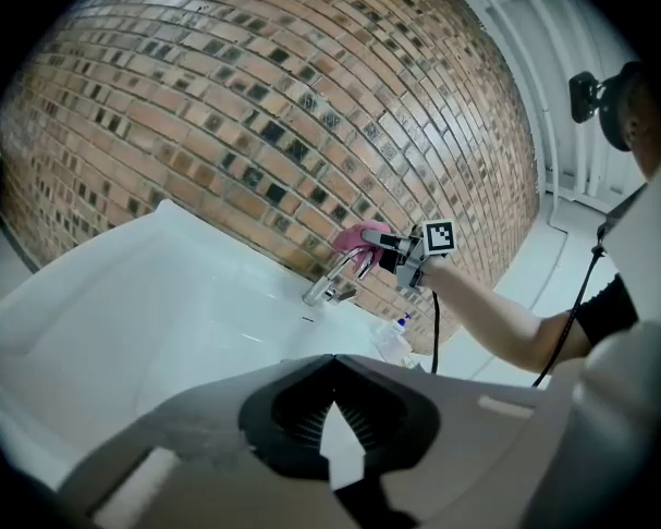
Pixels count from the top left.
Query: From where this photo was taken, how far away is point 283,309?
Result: I'd estimate 446 mm.
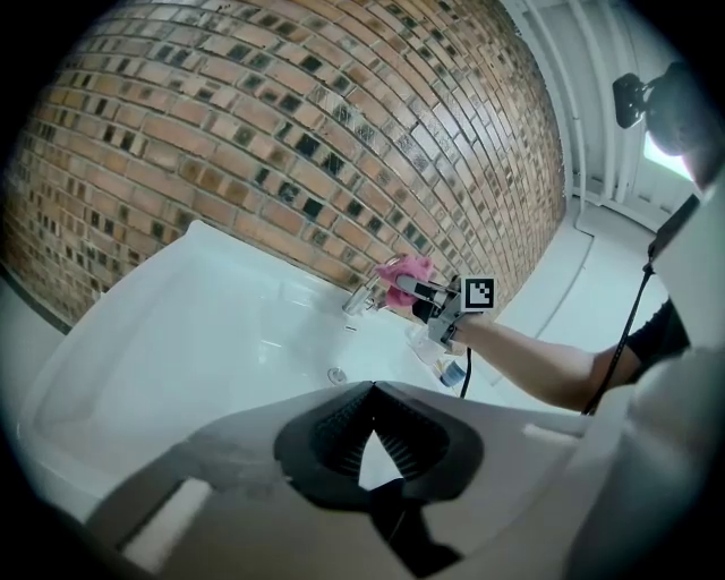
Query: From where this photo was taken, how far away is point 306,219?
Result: I'd estimate 424 mm.
